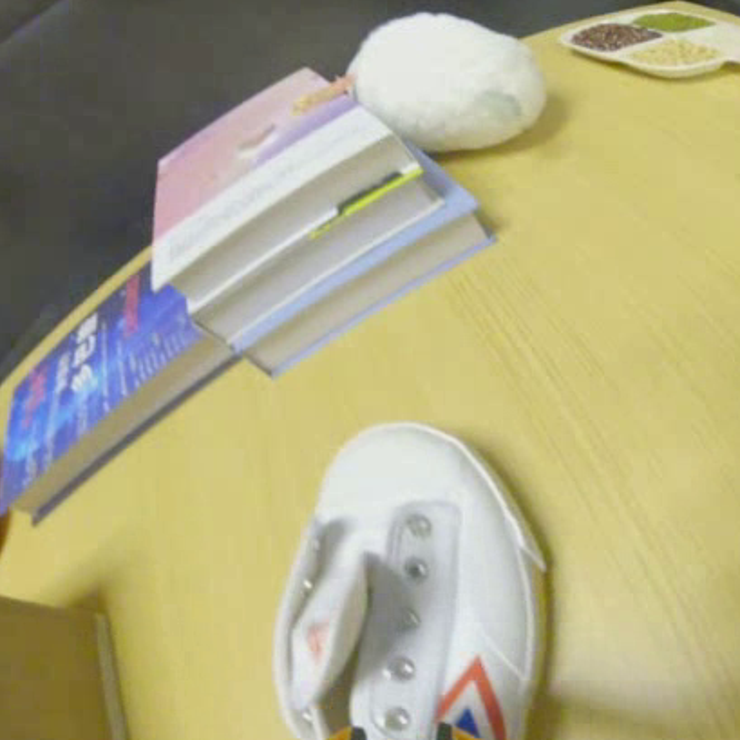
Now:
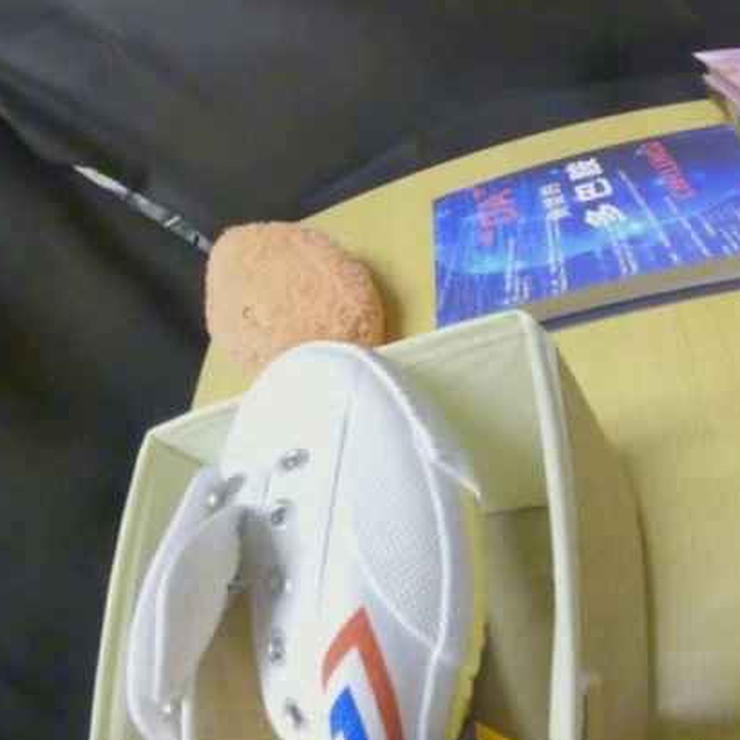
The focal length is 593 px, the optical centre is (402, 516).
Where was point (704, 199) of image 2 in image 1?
[139, 332]
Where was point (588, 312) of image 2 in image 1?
[76, 479]
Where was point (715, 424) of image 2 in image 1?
[147, 548]
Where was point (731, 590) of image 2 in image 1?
[160, 692]
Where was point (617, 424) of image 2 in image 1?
[96, 565]
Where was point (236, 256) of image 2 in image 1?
out of view
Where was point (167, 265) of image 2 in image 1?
out of view
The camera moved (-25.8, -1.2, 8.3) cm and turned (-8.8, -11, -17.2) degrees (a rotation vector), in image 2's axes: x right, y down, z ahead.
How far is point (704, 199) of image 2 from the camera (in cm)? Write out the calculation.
In image 1: (139, 332)
Lens distortion: too large to triangulate
Estimated depth ≈ 30.4 cm
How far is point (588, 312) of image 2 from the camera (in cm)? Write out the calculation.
In image 1: (76, 479)
Lens distortion: too large to triangulate
Estimated depth ≈ 35.6 cm
